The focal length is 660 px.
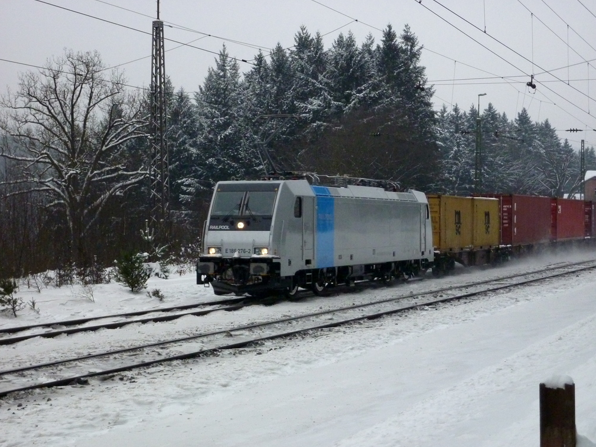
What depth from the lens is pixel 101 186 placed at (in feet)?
106

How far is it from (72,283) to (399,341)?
10.5 m

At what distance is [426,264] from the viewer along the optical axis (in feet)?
78.5

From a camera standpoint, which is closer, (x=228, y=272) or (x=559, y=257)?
(x=228, y=272)

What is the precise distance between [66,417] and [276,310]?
849cm

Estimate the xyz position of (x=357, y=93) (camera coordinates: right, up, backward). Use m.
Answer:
(4.35, 9.61, -48.28)

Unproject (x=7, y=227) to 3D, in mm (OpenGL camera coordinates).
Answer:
(-8128, -99, -18386)

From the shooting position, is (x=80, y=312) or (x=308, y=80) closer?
(x=80, y=312)

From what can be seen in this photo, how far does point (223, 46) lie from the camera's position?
66956 mm

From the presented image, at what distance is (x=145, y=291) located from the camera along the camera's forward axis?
56.6 feet

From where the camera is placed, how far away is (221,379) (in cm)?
857

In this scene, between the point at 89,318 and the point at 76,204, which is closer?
the point at 89,318

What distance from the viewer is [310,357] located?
991 centimetres

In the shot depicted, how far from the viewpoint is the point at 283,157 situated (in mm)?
49660

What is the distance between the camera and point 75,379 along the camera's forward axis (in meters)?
8.36

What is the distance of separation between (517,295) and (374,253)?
169 inches

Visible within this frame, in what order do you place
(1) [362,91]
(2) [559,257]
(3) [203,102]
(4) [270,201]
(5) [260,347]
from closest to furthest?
(5) [260,347] < (4) [270,201] < (2) [559,257] < (1) [362,91] < (3) [203,102]

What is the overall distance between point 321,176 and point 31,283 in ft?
27.9

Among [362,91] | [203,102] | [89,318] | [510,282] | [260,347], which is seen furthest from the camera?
[203,102]

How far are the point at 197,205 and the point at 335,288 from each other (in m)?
29.4

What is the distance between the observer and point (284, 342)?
11.1 metres

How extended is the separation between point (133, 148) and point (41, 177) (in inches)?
956

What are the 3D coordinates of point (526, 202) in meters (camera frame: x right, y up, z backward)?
(11.19, 1.04, -32.17)
